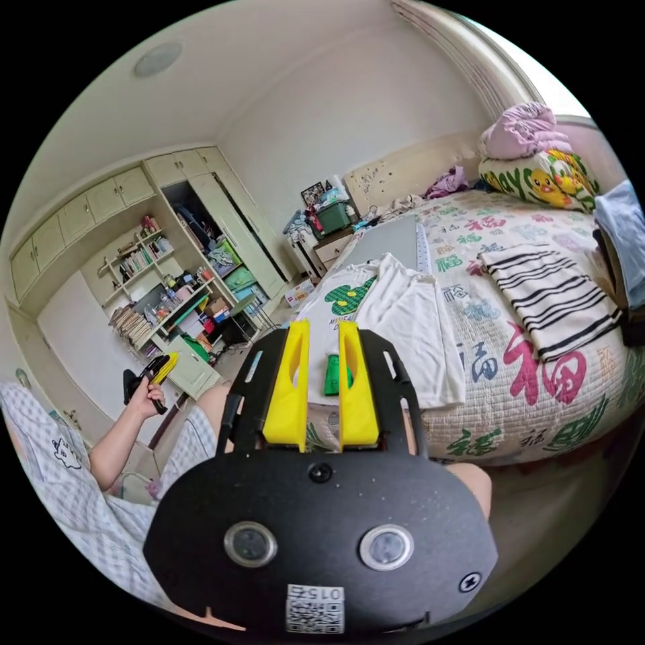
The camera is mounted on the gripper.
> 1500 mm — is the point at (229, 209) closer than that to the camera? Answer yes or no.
No.
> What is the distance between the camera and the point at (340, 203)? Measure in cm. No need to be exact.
About 216 cm.
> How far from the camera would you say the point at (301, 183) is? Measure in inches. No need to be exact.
Its depth is about 96 in.
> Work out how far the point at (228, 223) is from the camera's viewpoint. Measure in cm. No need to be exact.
About 243 cm.
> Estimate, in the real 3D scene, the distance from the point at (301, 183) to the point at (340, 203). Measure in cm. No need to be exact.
roughly 87 cm
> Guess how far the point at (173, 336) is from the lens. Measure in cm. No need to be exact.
194 cm from the camera.
